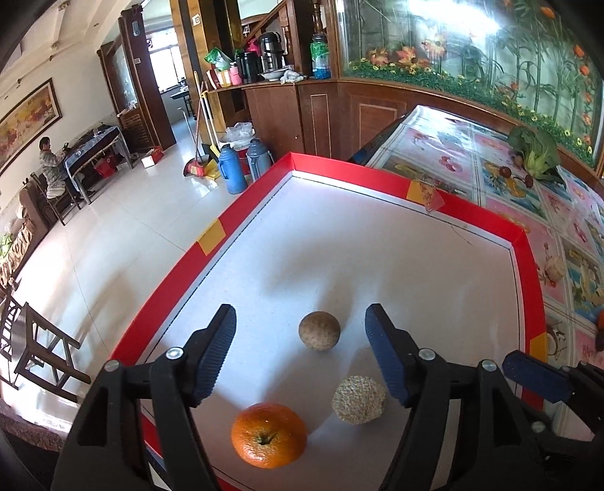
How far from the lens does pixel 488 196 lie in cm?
22.6

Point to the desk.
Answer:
(502,181)

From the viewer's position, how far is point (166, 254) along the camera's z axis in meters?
1.29

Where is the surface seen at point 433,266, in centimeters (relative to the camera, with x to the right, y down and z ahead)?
(10.5, 1.4, 16.1)

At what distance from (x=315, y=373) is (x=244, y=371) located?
0.04 meters

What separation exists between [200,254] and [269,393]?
0.10 metres

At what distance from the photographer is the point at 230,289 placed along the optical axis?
0.16m

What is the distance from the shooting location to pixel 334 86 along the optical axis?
1113 mm

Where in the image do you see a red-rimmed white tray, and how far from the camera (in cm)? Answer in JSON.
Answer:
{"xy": [446, 204], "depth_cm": 18.4}

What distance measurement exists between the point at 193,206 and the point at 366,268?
1717 mm

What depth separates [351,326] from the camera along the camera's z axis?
0.14m

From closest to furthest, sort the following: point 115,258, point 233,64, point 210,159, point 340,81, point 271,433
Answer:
point 271,433, point 340,81, point 233,64, point 115,258, point 210,159

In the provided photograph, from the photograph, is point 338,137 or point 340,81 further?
point 338,137

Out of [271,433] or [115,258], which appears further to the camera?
[115,258]

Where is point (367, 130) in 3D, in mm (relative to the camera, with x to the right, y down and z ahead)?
(412, -714, 1235)

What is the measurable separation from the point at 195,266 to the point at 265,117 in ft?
4.95

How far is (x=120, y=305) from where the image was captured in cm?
105.1

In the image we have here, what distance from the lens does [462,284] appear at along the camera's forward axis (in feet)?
0.48

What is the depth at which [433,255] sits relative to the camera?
0.17 meters
